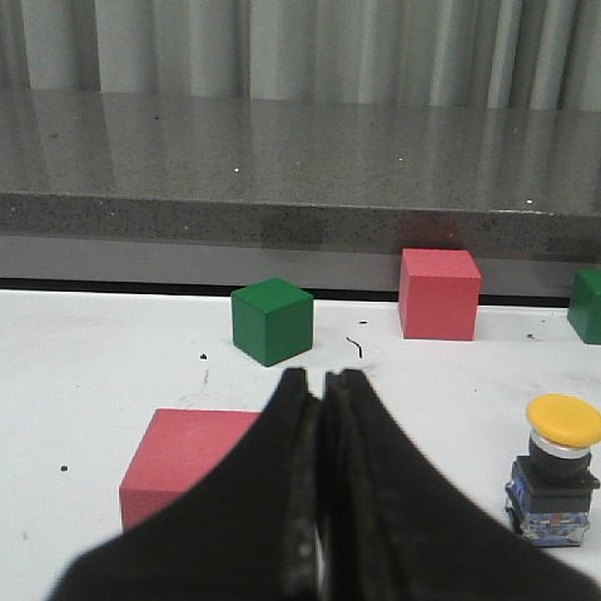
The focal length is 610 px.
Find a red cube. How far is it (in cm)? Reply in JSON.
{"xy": [438, 296], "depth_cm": 51.0}
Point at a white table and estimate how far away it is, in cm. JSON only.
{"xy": [54, 376], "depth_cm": 46.2}
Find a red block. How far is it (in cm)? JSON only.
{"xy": [185, 457], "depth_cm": 29.1}
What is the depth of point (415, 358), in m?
0.500
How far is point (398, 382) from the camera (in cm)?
46.8
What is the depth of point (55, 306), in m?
0.565
